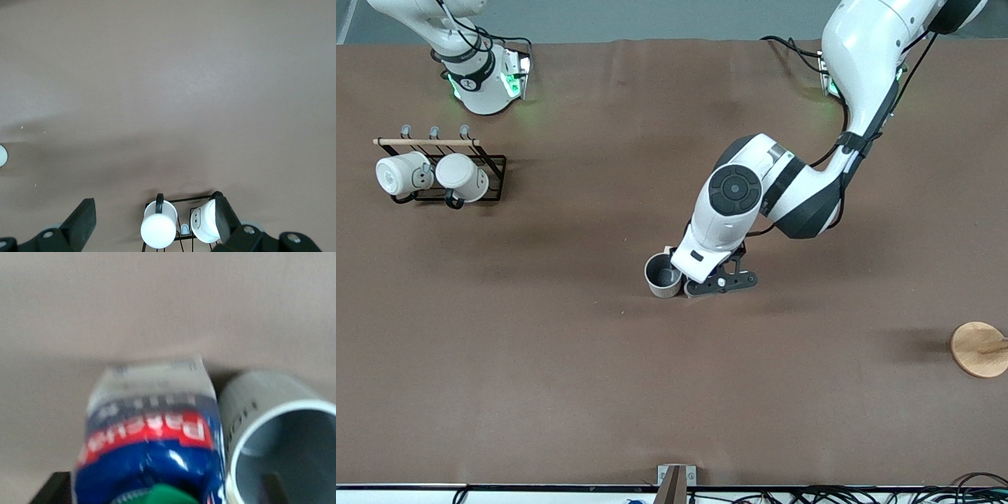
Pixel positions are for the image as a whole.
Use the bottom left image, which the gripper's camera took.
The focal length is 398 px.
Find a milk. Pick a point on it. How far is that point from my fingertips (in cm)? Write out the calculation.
Where the fingertips would meet: at (164, 503), depth ≈ 16.4 cm
Milk: at (152, 463), depth ≈ 15.0 cm
Ahead = object depth − fingertip depth = 15.0 − 16.4 = -1.4 cm
Right of the fingertips ≈ -0.4 cm
Down from the fingertips ≈ -2.1 cm
Straight-line distance = √(ahead² + right² + down²) = √((-1.4)² + (-0.4)² + (-2.1)²) = 2.6 cm
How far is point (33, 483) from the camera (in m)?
0.323
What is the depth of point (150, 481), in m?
0.149
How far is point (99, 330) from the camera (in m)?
0.303
